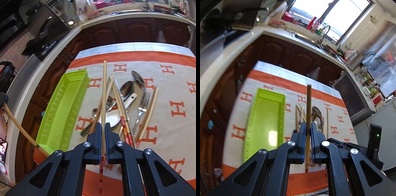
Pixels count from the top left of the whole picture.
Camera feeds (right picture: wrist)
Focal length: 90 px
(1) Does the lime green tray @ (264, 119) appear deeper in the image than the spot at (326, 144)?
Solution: Yes
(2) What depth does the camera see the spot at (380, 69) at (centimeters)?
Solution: Roughly 84.2 centimeters.
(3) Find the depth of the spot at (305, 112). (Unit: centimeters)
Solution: Close to 43.1 centimeters.
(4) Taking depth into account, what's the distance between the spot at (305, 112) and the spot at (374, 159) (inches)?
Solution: It's about 13.7 inches.
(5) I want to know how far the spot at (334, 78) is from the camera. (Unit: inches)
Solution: About 47.6 inches.
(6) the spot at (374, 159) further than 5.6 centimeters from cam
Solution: Yes
